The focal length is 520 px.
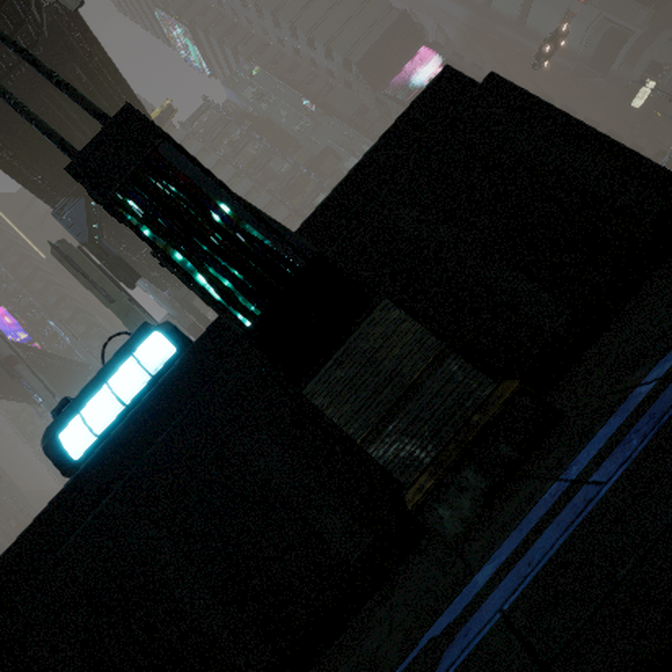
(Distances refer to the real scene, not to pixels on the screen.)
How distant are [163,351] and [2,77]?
15.5m

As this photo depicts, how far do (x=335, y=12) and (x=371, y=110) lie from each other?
484 inches

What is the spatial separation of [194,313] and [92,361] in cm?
2171

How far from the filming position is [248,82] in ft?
225

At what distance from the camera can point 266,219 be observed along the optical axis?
9.87 feet

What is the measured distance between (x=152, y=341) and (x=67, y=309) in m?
67.4

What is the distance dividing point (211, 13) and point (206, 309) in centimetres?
4695

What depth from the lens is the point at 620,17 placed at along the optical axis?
72737mm

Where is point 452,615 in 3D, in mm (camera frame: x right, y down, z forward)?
(345, 858, 1653)

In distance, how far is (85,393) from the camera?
12.1 ft

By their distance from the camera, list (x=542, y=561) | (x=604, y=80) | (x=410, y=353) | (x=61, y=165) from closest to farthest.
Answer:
1. (x=542, y=561)
2. (x=410, y=353)
3. (x=61, y=165)
4. (x=604, y=80)

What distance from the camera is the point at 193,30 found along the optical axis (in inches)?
2985

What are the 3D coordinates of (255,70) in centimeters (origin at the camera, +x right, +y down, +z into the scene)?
(-1114, -3541, 6882)

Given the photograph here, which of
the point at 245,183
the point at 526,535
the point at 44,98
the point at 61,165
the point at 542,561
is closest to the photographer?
the point at 542,561

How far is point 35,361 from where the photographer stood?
44060 millimetres

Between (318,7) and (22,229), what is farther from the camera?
(22,229)

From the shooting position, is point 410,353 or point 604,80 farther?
point 604,80

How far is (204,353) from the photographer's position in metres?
3.67

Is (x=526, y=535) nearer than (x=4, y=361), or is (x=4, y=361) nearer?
(x=526, y=535)

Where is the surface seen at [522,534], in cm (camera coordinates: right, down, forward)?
(56, 61, 169)

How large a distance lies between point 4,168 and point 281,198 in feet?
147

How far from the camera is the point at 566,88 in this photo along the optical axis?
84.0 meters

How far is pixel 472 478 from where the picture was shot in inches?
94.6
